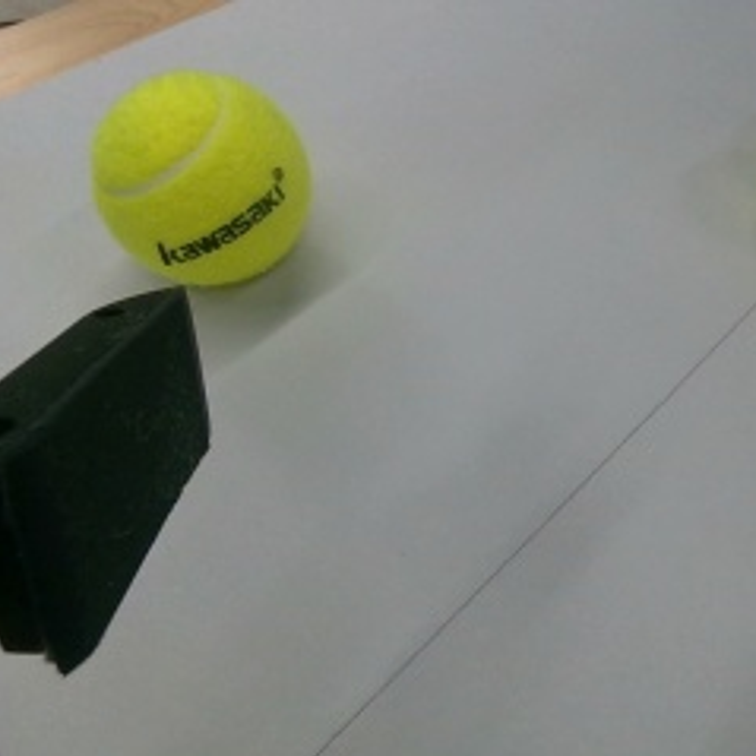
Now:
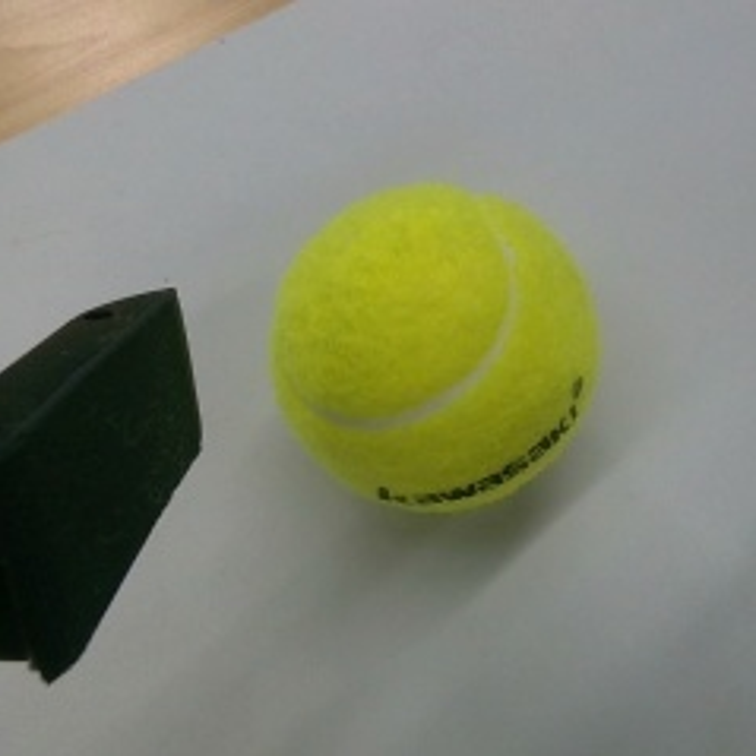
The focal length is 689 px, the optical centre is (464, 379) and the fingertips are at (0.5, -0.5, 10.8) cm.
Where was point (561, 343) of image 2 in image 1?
[258, 141]
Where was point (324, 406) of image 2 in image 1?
[112, 185]
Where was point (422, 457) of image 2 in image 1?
[173, 206]
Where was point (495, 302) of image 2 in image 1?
[211, 112]
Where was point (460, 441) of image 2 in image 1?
[194, 193]
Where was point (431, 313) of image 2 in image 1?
[170, 117]
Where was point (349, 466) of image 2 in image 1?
[133, 223]
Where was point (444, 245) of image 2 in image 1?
[181, 85]
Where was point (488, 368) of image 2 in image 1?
[207, 147]
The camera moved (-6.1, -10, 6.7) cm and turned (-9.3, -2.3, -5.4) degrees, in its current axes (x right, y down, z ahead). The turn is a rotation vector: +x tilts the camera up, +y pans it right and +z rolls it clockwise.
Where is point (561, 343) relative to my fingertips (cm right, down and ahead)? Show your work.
In image 1: (258, 141)
Lens distortion: small
With the camera's turn undone = (258, 141) rotated by (9.3, 2.3, 5.4) degrees = (304, -8)
Shift in y = -8 - 343 = -351 px
Pixels from centre = -8 - 379 = -387 px
Depth = (focal length × move down - pixels from centre × move ahead) / shift = (689 × (-10) - (-387) × 6.7) / (-351) = (-6890 - (-2592.9)) / (-351) = -4297.1 / (-351) = 12.2 cm
Right of the camera = (x - centre x) × depth / focal length = (561 - 464) × 12.2 / 689 = 1.7 cm
Down from the camera = (y - centre y) × depth / focal length = (343 - 379) × 12.2 / 689 = -0.6 cm
From the fingertips = (right, down, depth) - fingertips = (1.7, -0.6, 12.2) - (0.5, -0.5, 10.8) = (1.2, -0.1, 1.4) cm
Between the fingers? no
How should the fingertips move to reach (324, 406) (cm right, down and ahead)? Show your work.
In image 1: (112, 185)
Lens distortion: small
With the camera's turn undone = (112, 185) rotated by (9.3, 2.3, 5.4) degrees = (151, 29)
Shift in y = 29 - 406 = -377 px
Pixels from centre = 29 - 379 = -350 px
Depth = (focal length × move down - pixels from centre × move ahead) / shift = (689 × (-10) - (-350) × 6.7) / (-377) = (-6890 - (-2345)) / (-377) = -4545 / (-377) = 12.1 cm
Right of the camera = (x - centre x) × depth / focal length = (324 - 464) × 12.1 / 689 = -2.5 cm
Down from the camera = (y - centre y) × depth / focal length = (406 - 379) × 12.1 / 689 = 0.5 cm
From the fingertips = (right, down, depth) - fingertips = (-2.5, 0.5, 12.1) - (0.5, -0.5, 10.8) = (-3.0, 1.0, 1.3) cm
Between the fingers? maybe
